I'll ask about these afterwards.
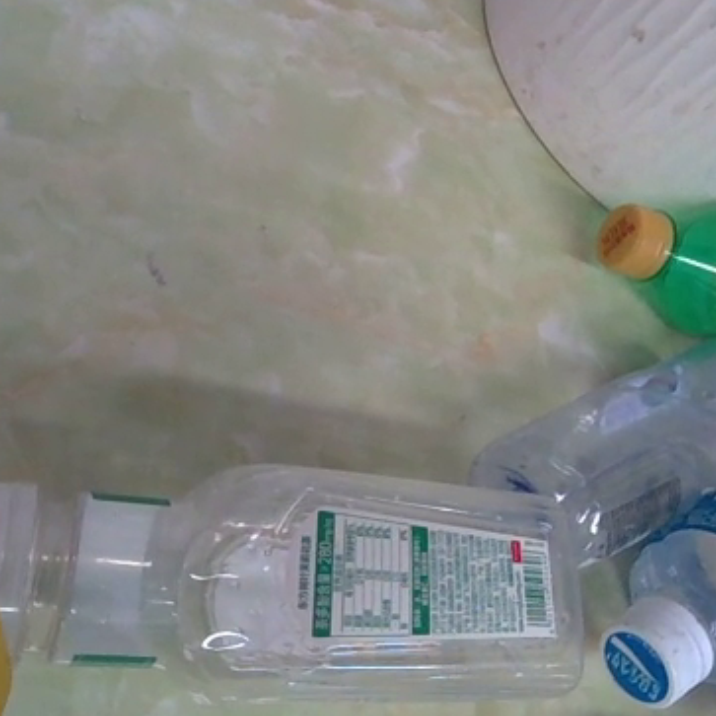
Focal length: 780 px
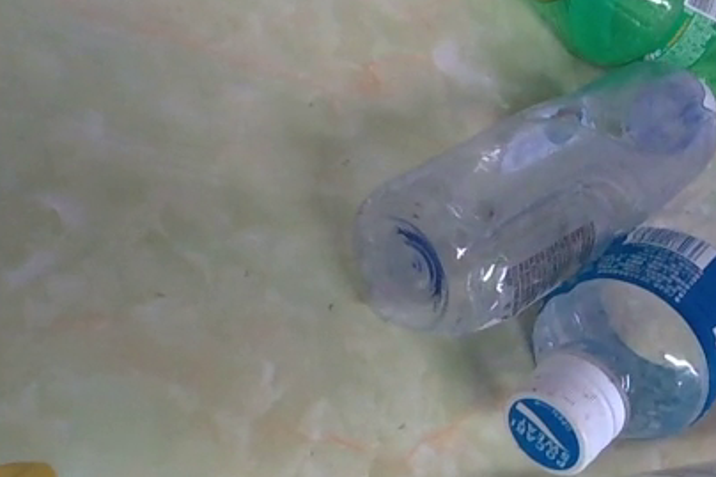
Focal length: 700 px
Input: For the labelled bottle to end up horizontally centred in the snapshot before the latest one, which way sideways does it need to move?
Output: left
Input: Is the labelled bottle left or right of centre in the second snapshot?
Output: right
